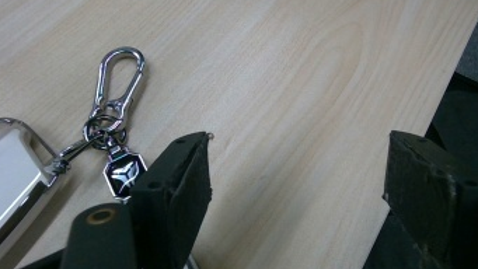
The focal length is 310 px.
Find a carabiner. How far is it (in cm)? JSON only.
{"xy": [112, 108], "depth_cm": 14.0}
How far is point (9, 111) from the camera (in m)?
0.135
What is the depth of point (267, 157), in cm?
14.3
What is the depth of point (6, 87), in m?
0.138
